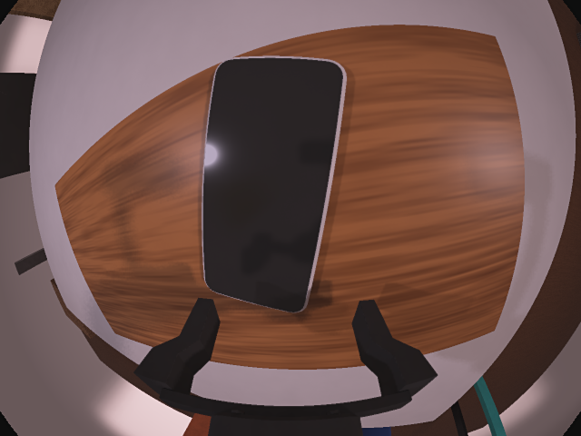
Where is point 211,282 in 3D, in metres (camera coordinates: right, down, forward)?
(-0.055, 0.046, 0.142)

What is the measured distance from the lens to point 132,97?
0.402 ft

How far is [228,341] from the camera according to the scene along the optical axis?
0.171 meters

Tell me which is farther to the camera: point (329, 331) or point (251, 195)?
point (329, 331)

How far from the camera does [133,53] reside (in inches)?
4.36

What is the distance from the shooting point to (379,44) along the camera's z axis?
0.288 feet

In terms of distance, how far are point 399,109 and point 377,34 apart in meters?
0.049

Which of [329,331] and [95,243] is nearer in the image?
[329,331]

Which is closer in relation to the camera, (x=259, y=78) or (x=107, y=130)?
(x=259, y=78)

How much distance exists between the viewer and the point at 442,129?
95 mm

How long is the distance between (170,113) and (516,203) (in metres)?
0.251

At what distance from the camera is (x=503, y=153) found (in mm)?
88

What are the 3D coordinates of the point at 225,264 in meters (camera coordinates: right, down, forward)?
(-0.042, 0.030, 0.135)

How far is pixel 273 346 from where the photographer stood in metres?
0.162

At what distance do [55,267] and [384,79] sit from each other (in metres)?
0.586

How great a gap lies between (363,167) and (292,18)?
0.334 ft

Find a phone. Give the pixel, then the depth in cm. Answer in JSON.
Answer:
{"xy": [269, 175], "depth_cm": 11.3}

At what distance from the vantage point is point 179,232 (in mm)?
145
